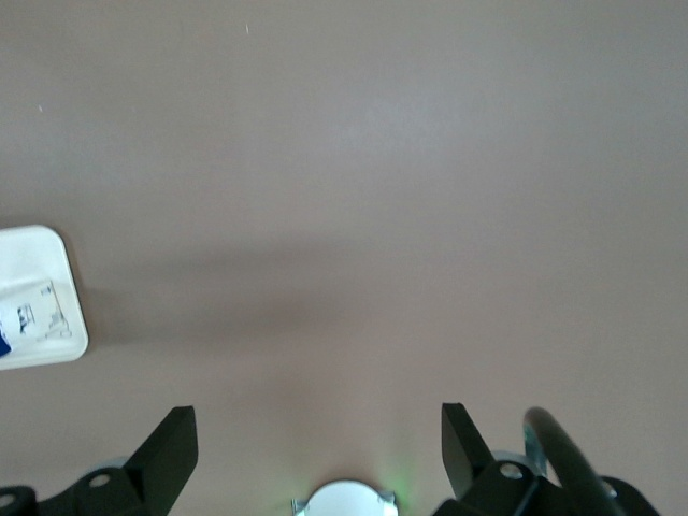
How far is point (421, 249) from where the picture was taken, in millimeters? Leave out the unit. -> 662
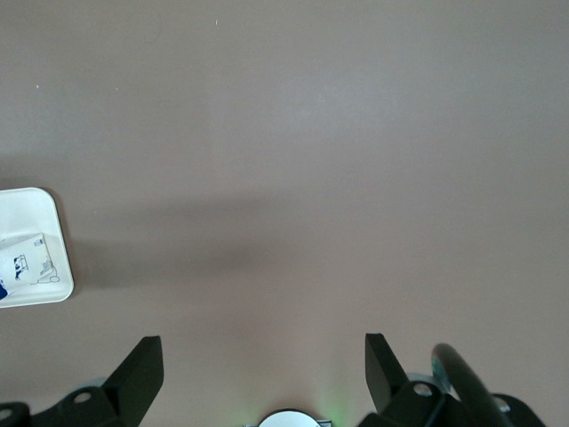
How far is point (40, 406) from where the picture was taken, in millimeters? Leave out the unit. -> 709
